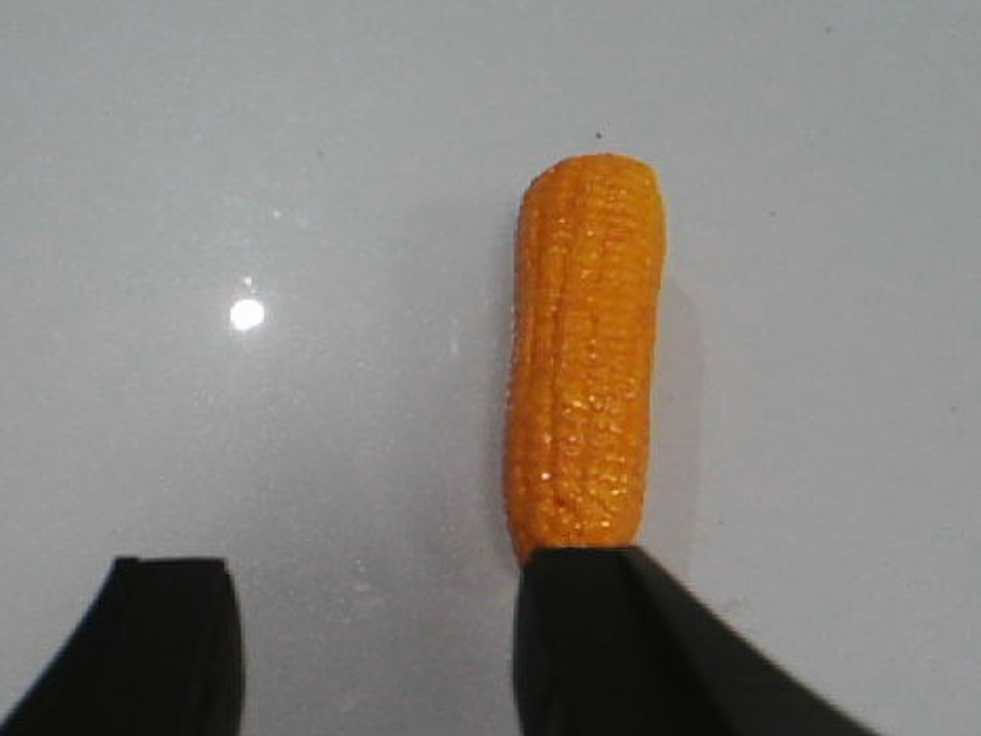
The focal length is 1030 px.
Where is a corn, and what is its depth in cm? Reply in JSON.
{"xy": [592, 217], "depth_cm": 29.7}
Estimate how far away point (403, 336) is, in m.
0.337
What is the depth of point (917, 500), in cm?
29.2
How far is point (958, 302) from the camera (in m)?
0.319
